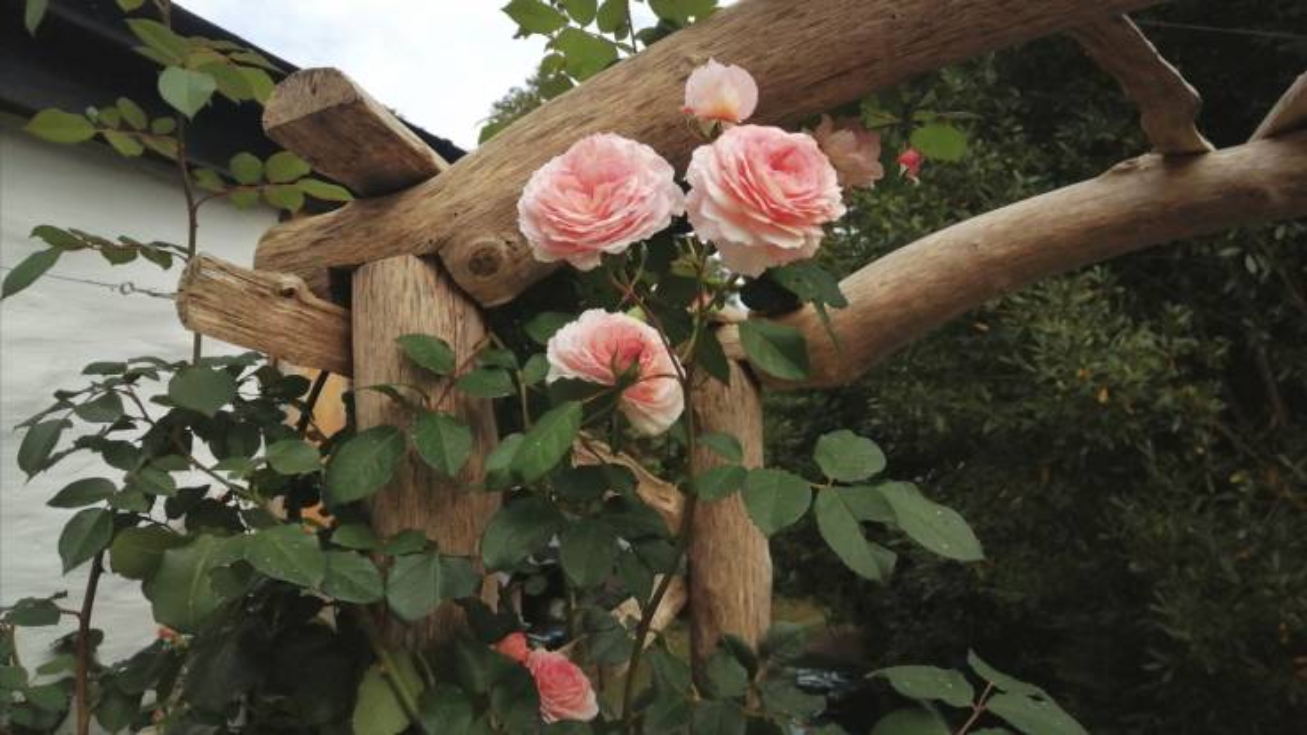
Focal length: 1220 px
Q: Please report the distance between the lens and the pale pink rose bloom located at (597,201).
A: 68.6 centimetres.
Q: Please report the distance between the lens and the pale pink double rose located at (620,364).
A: 72.1 centimetres.
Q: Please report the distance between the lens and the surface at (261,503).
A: 83.3 centimetres.
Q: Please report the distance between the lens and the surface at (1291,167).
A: 107.0 centimetres.
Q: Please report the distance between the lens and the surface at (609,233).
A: 67.4 centimetres.
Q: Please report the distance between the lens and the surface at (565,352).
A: 71.1 centimetres.
